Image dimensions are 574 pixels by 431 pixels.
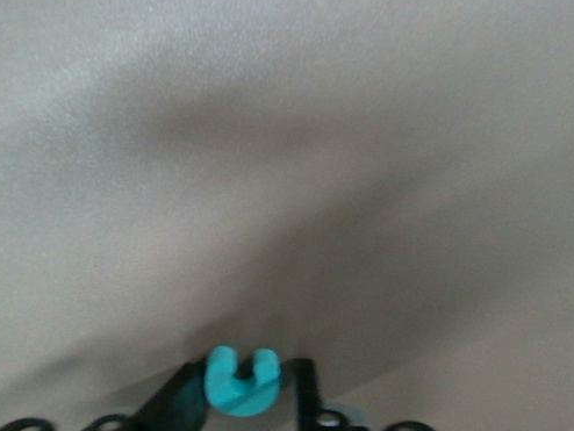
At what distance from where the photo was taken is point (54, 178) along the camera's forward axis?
0.436 feet

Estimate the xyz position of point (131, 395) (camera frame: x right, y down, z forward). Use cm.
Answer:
(-5.3, 6.2, 15.2)

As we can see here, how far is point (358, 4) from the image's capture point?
0.432 ft

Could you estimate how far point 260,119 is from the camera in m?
0.14

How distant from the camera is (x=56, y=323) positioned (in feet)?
0.47

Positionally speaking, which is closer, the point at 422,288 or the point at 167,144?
the point at 167,144

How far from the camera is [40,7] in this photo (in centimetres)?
12.2

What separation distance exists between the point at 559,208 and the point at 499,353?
0.06 metres

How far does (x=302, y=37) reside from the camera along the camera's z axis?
0.13 meters

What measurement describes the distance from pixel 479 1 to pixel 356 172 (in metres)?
0.06

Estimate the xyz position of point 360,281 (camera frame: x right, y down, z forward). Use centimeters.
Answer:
(2.5, 2.2, 15.2)

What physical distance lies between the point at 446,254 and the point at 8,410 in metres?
0.16

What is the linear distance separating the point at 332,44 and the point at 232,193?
0.176 feet

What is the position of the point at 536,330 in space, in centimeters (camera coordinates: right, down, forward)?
(9.0, 4.1, 16.4)

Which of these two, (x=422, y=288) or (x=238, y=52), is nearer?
(x=238, y=52)

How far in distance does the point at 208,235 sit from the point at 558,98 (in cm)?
12.0

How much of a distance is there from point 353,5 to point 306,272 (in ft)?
0.27

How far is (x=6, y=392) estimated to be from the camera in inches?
5.77

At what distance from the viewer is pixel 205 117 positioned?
134mm

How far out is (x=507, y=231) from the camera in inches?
6.06
